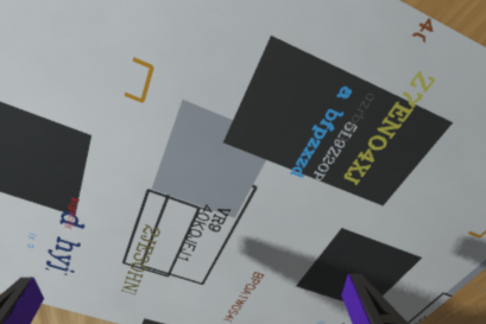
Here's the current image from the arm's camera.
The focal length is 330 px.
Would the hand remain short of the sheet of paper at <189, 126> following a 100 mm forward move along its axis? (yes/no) no
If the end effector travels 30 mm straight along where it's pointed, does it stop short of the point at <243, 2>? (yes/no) yes
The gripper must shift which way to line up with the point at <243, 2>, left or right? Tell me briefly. The point at <243, 2>? right.
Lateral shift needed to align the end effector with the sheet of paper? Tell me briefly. 4 mm to the left.
